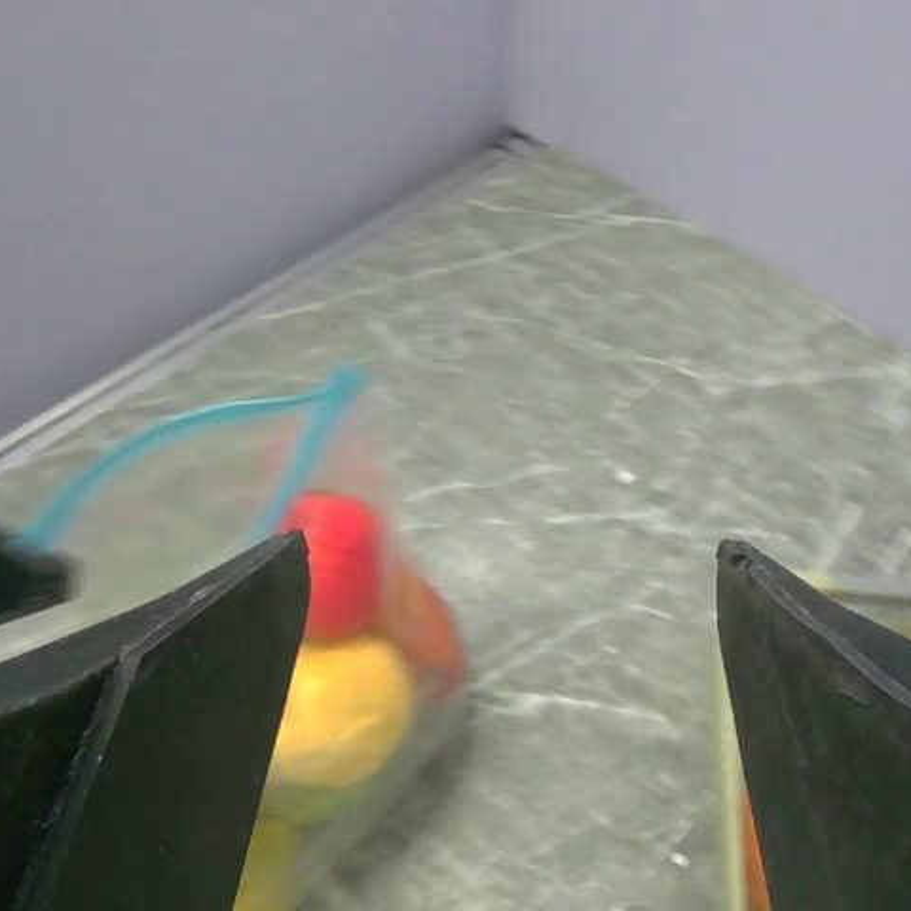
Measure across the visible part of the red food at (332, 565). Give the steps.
Real span ~ 6.5 cm
Opposite edges: (332, 494), (332, 638)
Apparent span = 638 - 494 = 144 px
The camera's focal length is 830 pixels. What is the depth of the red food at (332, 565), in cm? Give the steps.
Depth = focal length * real span / apparent span = 830 * 6.5 / 144 = 37.5 cm
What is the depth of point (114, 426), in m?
0.619
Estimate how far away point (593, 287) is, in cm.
72.6
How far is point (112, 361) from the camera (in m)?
0.688
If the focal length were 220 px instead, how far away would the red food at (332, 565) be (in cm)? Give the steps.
Depth = focal length * real span / apparent span = 220 * 6.5 / 144 = 9.9 cm
